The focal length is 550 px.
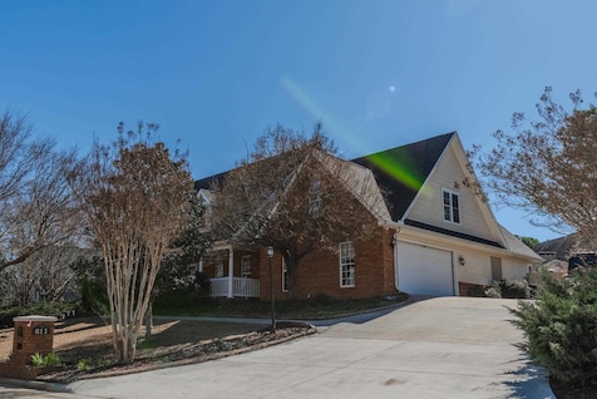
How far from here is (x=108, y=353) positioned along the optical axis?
1424cm

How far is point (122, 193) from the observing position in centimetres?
1237

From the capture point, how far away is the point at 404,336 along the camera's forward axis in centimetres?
1343

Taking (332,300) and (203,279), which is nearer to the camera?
(332,300)

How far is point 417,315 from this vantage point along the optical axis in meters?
16.4

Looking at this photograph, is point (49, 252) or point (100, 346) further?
point (49, 252)

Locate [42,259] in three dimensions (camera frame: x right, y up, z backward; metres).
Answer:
(-13.92, -3.23, -29.29)

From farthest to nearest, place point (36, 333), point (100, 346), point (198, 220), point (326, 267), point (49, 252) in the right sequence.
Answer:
point (49, 252), point (326, 267), point (198, 220), point (100, 346), point (36, 333)

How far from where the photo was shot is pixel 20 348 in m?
12.5

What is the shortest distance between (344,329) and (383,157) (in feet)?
47.0

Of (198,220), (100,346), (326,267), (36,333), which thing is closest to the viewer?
(36,333)

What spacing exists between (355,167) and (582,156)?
1651 cm

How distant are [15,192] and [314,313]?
11.8 meters

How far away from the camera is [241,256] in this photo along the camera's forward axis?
1051 inches

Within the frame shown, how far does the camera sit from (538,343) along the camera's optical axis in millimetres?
8131

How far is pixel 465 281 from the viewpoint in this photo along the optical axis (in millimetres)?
24388

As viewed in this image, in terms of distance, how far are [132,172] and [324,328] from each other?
7062 mm

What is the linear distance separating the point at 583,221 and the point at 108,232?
974 centimetres

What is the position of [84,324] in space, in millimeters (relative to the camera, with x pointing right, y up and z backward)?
(-8801, -5135, -22135)

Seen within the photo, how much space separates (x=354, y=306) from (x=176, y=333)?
630 centimetres

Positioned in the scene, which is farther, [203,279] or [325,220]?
[203,279]

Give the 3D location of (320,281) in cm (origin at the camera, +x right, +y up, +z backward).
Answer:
(92, -346, -2293)

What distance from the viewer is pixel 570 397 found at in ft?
24.4
